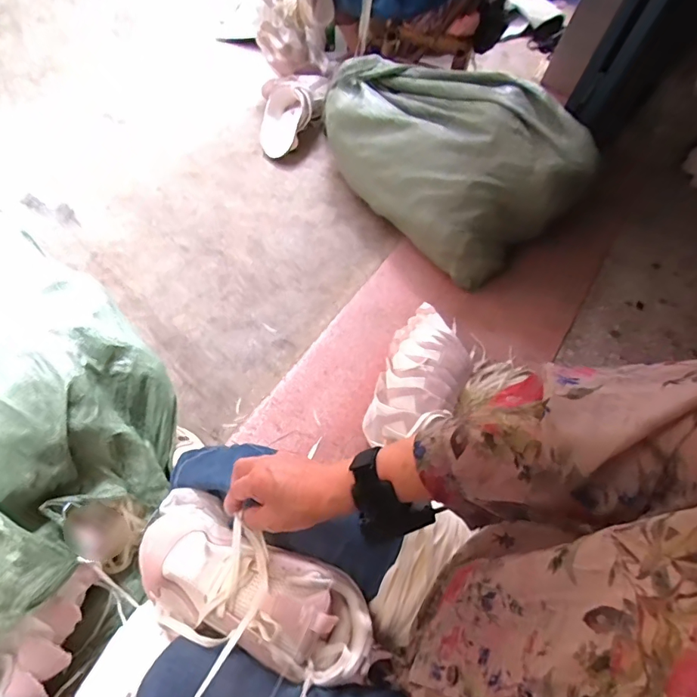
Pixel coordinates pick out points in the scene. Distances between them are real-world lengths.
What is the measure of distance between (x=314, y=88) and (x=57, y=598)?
1.52 m

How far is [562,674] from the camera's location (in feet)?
0.75

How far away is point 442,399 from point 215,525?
52.4cm

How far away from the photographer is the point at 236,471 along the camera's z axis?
45.9 centimetres

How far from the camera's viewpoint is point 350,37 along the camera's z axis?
1.61 meters

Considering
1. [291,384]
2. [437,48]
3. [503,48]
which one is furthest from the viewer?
[503,48]

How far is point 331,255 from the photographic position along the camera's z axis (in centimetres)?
129.2

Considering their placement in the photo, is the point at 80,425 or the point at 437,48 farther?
the point at 437,48

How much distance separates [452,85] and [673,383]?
110.5 cm

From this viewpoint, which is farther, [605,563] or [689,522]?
[605,563]

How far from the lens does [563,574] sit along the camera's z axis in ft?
0.83

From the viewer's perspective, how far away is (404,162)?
1.13 meters

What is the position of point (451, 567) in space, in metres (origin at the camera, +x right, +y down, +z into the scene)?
(0.097, 0.206, 0.427)

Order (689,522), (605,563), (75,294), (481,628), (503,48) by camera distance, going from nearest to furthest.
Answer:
(689,522), (605,563), (481,628), (75,294), (503,48)

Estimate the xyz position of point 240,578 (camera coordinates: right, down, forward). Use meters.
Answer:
(-0.101, 0.215, 0.424)

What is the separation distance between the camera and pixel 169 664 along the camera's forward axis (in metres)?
0.41

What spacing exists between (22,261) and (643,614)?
38.34 inches

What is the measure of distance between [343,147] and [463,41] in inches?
23.97

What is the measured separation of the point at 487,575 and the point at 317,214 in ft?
3.94

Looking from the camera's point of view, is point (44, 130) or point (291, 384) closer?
point (291, 384)

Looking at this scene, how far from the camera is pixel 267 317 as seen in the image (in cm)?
113.3

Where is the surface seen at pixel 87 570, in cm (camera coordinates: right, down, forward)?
(-40.7, 34.6, 70.7)

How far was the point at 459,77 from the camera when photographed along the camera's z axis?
112.6 centimetres
